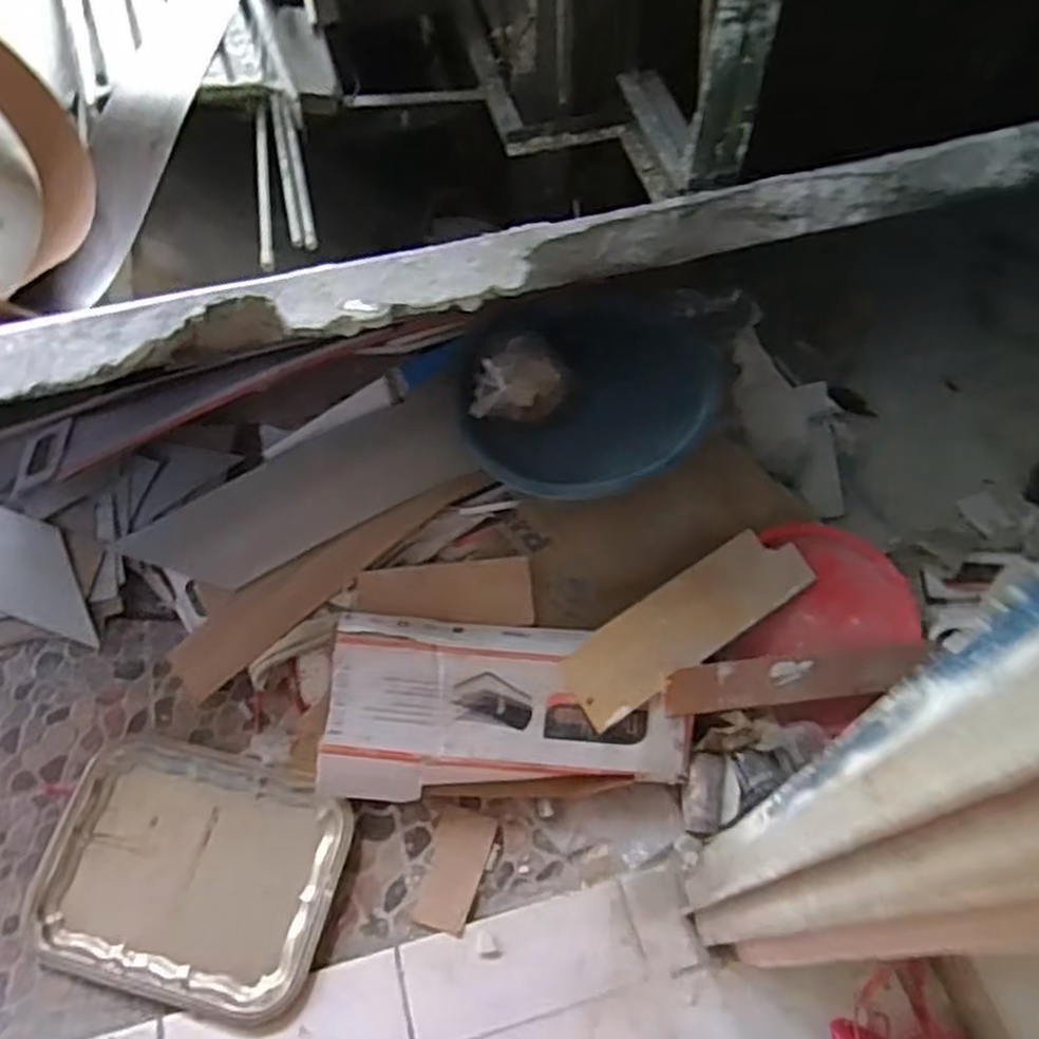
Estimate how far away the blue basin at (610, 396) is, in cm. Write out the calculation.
Opposite edges: (458, 399), (722, 399)
Real size ≈ 38.4 cm
Size in the image = 722 − 458 = 264 px
Focal length ≈ 800 px
Depth = focal length × real size / size in the image = 800 × 38.4 / 264 = 116.4 cm
